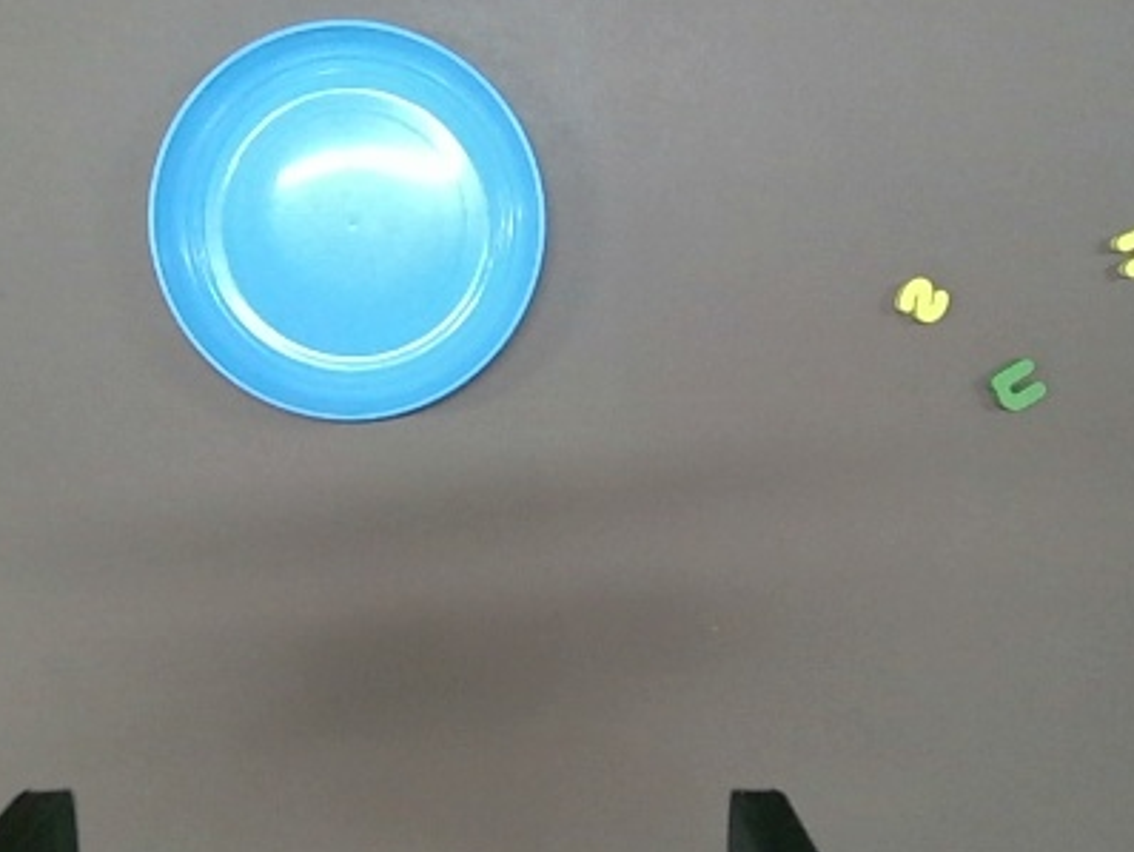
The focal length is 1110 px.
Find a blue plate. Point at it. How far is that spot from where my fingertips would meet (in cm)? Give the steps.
Where the fingertips would meet: at (406, 814), depth: about 16.4 cm
Blue plate: at (343, 186), depth: about 56.6 cm
Forward = object depth - fingertip depth = 56.6 - 16.4 = 40.2 cm
Right of the fingertips: about -5.8 cm
Down from the fingertips: about -17.0 cm
Distance = sqrt(forward^2 + right^2 + down^2) = sqrt(40.2^2 + (-5.8)^2 + (-17.0)^2) = 44.0 cm
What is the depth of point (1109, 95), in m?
0.571
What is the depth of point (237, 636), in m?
0.602
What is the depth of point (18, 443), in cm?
58.7
